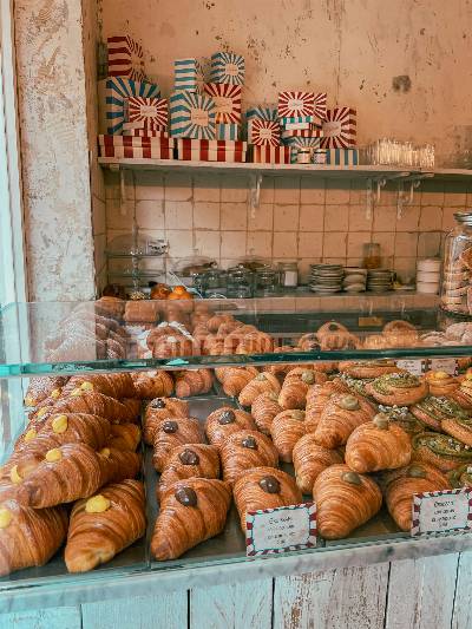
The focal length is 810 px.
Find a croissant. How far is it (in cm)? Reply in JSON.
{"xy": [105, 525], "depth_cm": 93.6}
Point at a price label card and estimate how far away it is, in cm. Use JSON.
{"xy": [281, 529], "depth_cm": 95.7}
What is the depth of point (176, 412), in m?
1.160
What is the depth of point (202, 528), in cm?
96.0
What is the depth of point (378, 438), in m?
1.027
